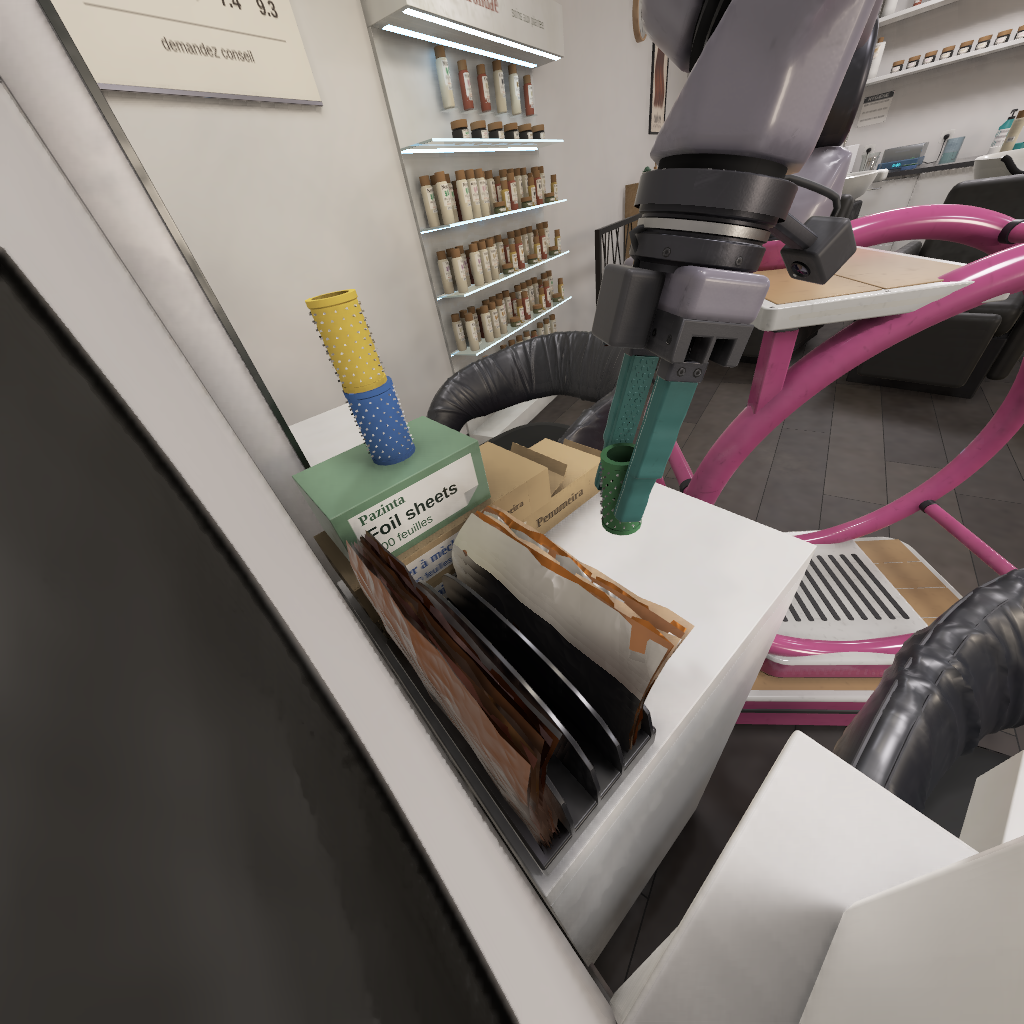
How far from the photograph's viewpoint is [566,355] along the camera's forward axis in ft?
4.181

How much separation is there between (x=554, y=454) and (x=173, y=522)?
27.05 inches

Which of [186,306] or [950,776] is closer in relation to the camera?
[186,306]

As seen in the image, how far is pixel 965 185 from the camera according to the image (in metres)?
2.040

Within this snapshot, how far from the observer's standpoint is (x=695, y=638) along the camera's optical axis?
0.318m

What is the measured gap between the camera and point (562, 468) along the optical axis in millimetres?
429

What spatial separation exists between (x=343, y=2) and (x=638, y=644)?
217.3 cm

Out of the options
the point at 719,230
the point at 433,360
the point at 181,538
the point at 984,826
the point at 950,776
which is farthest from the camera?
the point at 433,360

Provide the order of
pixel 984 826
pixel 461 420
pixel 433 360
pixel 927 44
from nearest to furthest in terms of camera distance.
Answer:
1. pixel 984 826
2. pixel 461 420
3. pixel 433 360
4. pixel 927 44

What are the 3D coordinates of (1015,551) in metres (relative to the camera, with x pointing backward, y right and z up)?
(-1.275, 1.658, -0.130)

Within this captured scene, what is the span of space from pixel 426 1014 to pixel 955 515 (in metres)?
2.072

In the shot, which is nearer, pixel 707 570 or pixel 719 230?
pixel 719 230

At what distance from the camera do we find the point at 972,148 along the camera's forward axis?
3232mm

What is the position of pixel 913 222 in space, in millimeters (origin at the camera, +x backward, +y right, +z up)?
(-640, 664, 479)

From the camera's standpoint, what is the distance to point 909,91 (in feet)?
10.906

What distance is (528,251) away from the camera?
7.713 feet

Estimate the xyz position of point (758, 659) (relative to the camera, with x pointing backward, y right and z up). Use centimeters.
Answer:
(-44.4, 28.3, -16.9)

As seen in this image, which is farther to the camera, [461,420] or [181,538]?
[461,420]

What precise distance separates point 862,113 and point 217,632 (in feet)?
19.996

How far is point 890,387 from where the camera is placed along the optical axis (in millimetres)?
2205

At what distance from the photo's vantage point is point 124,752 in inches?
10.23

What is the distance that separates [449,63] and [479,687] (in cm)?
252.0

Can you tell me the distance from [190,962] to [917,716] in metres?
0.536
